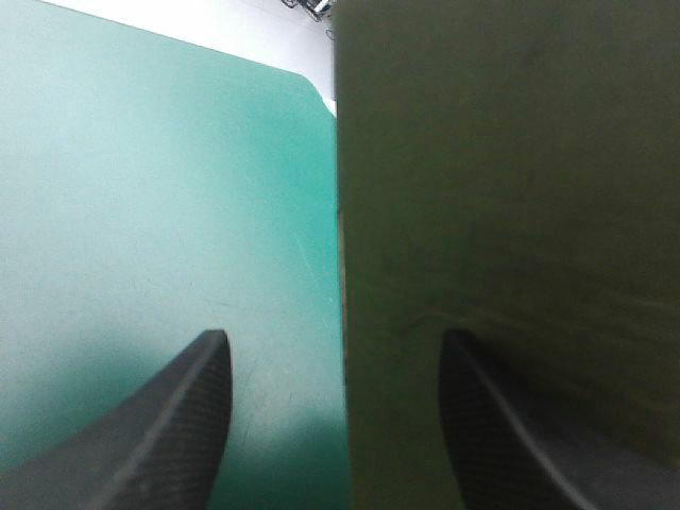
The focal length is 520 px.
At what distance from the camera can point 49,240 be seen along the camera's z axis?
0.367 meters

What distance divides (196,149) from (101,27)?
0.158 meters

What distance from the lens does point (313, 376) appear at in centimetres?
48.3

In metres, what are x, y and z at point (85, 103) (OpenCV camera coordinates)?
(-0.221, -0.111, 0.469)

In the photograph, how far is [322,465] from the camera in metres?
0.429

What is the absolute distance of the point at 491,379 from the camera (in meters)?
0.092

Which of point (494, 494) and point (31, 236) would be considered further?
point (31, 236)

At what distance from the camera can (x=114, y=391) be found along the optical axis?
338 millimetres

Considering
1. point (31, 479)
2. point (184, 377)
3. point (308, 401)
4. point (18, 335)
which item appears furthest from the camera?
point (308, 401)

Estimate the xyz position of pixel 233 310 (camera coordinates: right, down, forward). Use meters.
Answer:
(-0.088, 0.071, 0.454)

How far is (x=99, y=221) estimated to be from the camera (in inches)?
16.04

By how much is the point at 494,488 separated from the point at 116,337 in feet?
1.076

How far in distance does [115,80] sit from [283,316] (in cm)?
28.2

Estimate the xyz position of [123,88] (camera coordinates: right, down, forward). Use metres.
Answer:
(-0.207, -0.138, 0.519)

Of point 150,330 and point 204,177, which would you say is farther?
point 204,177

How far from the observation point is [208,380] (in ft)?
0.325

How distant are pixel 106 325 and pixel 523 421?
1.111ft

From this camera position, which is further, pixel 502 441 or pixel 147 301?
pixel 147 301

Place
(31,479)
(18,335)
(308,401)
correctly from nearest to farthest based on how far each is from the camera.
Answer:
(31,479) < (18,335) < (308,401)

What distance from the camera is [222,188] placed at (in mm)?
542

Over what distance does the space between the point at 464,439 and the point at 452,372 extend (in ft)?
0.042

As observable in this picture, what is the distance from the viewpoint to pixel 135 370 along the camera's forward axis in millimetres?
357

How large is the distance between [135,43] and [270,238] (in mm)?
260
